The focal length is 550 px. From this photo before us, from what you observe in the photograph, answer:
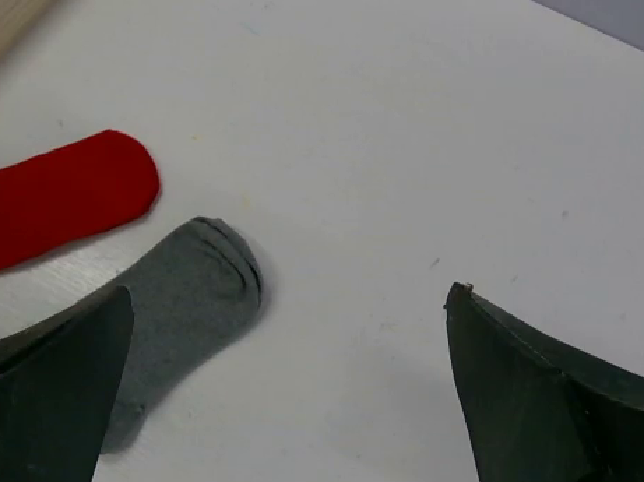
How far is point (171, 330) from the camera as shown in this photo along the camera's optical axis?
0.379m

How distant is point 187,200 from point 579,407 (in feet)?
1.226

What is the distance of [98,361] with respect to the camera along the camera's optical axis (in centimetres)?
12.6

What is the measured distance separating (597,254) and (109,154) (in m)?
0.392

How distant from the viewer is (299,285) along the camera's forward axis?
0.406m

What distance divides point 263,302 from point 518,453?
308 millimetres

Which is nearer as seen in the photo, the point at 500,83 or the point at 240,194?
the point at 240,194

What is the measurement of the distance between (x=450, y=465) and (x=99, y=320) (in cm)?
31.1

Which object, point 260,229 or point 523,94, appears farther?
point 523,94

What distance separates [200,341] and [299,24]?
29.6 centimetres

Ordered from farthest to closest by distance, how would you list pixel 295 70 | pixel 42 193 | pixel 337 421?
pixel 295 70
pixel 42 193
pixel 337 421

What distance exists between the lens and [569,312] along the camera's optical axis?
0.421m

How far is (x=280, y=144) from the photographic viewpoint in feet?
1.463

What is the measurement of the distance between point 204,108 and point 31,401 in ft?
1.259

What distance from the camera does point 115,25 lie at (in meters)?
0.472

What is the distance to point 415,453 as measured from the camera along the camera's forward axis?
0.373 m

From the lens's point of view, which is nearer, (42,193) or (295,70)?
(42,193)

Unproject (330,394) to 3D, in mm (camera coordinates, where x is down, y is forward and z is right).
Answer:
(106, 380, 5)

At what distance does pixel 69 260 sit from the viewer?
394 millimetres

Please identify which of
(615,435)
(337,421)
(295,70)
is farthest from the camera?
(295,70)

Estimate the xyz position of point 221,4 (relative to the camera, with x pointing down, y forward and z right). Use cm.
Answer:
(-21.5, 49.1, -9.2)

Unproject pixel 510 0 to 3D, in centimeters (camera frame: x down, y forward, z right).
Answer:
(-23.2, 52.9, 18.2)

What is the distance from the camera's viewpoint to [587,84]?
1.646ft
